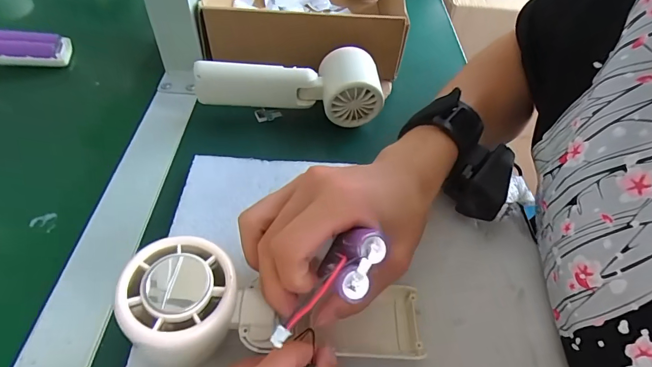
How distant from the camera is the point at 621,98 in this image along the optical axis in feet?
0.660

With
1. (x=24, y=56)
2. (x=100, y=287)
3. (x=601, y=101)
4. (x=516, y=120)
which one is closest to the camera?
(x=601, y=101)

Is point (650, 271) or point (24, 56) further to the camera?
point (24, 56)

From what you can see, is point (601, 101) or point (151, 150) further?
point (151, 150)

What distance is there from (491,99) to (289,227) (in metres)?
0.229

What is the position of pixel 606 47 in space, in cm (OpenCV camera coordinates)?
(17.7, -8.6, 23.1)

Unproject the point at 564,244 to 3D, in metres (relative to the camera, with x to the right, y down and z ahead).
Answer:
(0.142, 0.036, 0.221)

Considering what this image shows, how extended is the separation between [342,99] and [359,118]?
33 millimetres

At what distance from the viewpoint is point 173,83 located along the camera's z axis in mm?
385

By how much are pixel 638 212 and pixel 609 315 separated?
56 mm

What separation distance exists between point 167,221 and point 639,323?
29.1 centimetres

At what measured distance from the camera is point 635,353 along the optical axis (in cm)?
18.3

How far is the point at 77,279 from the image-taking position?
249mm

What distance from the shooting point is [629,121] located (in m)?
0.199

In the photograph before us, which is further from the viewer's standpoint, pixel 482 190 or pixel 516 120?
pixel 516 120

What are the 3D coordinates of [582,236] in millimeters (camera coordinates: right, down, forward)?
(146, 30, 210)

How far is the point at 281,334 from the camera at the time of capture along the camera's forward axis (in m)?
0.146

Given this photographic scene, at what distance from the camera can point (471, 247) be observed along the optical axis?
10.85 inches

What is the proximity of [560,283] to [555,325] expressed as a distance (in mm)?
29

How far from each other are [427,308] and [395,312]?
24mm

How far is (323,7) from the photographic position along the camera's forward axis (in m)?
0.501

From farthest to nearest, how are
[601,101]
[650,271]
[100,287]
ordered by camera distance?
[100,287]
[601,101]
[650,271]

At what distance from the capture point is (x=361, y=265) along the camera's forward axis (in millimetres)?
178
